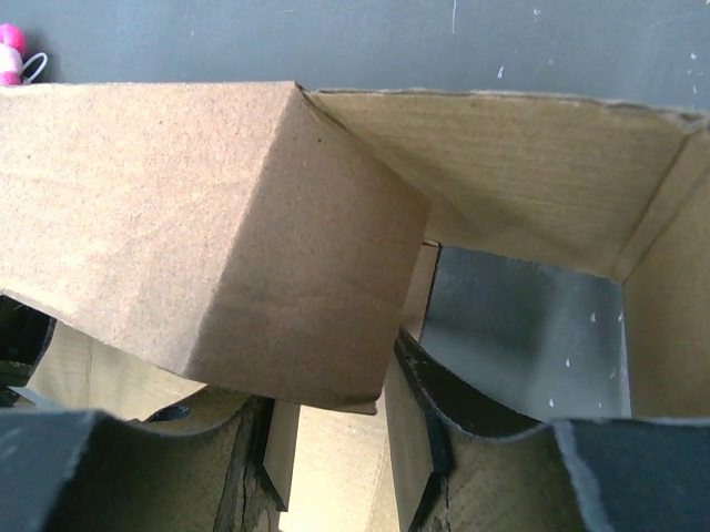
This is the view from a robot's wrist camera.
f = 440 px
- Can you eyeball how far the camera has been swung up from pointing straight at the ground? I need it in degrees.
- 29°
